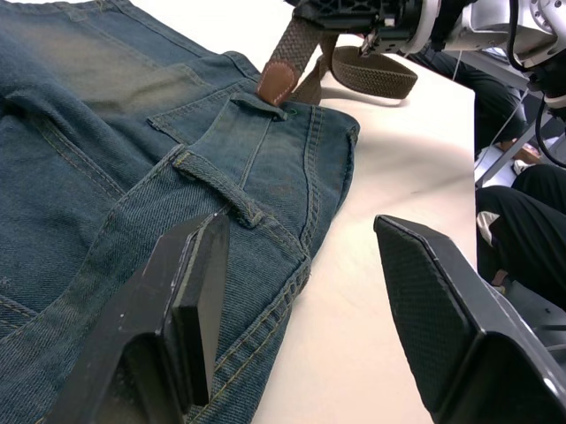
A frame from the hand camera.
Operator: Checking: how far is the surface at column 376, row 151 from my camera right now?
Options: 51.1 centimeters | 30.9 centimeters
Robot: 30.9 centimeters
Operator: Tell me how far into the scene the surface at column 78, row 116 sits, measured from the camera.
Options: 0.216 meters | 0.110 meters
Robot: 0.216 meters
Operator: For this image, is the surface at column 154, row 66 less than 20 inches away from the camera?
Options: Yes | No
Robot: Yes
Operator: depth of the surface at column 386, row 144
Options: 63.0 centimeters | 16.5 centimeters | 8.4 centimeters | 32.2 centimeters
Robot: 32.2 centimeters
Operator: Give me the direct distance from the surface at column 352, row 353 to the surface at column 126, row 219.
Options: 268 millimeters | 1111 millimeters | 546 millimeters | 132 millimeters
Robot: 132 millimeters
